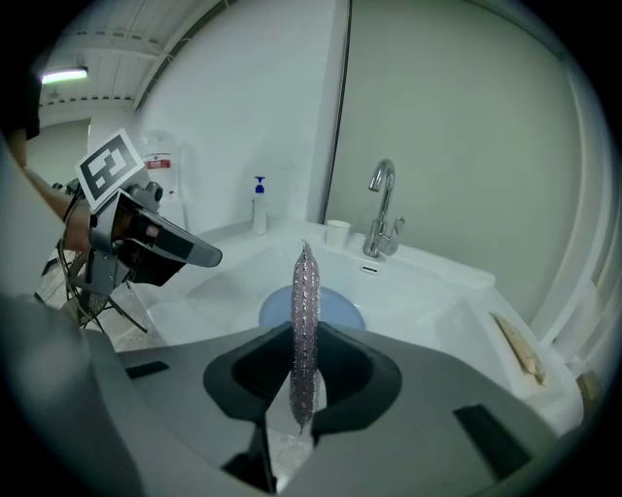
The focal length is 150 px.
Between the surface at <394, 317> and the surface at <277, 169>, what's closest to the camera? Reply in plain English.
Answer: For the surface at <394, 317> versus the surface at <277, 169>, closer to the camera is the surface at <394, 317>.
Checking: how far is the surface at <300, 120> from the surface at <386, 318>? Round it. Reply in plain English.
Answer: As the crow flies, the surface at <300, 120> to the surface at <386, 318> is 28 inches.
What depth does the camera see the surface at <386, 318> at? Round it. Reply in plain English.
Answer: Judging by eye, the surface at <386, 318> is 14 inches from the camera.
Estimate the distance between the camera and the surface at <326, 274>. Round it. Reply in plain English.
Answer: The surface at <326, 274> has a depth from the camera of 17 inches.
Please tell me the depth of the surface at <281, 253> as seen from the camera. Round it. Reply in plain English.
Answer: In this image, the depth of the surface at <281, 253> is roughly 18 inches.
